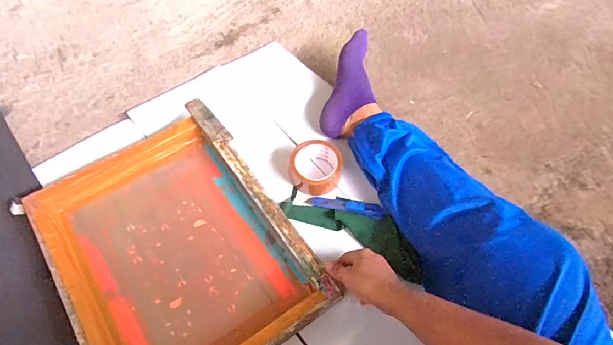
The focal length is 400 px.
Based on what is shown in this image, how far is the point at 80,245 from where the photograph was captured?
0.680 metres

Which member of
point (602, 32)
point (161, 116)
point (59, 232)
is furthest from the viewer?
point (602, 32)

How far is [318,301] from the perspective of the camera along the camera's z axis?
608 mm

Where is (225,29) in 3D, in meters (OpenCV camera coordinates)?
(-0.201, -0.354, 0.985)

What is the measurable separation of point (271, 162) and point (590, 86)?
2.334 ft

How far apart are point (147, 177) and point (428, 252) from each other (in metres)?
0.522

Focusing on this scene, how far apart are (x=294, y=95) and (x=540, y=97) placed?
52.9cm

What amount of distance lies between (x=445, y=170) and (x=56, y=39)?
3.066ft

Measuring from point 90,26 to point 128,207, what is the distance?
53.0 centimetres

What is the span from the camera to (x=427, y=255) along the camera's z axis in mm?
623

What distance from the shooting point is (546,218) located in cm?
73.3

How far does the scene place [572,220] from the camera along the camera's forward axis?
2.379 ft

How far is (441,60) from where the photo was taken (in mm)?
917

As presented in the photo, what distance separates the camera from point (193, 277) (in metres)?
0.678

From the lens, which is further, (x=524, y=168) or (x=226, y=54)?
(x=226, y=54)

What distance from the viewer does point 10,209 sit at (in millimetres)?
712

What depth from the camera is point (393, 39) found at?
3.135 feet

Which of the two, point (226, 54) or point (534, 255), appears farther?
point (226, 54)

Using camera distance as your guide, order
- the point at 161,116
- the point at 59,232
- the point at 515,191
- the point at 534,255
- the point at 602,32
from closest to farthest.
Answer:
1. the point at 534,255
2. the point at 59,232
3. the point at 515,191
4. the point at 161,116
5. the point at 602,32

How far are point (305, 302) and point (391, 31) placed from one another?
0.682 meters

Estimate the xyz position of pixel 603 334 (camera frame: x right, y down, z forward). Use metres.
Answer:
(0.335, 0.183, 0.447)

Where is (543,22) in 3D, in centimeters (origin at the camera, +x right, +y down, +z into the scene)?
(57.3, -36.2, 96.0)

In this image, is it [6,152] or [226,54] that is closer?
[6,152]
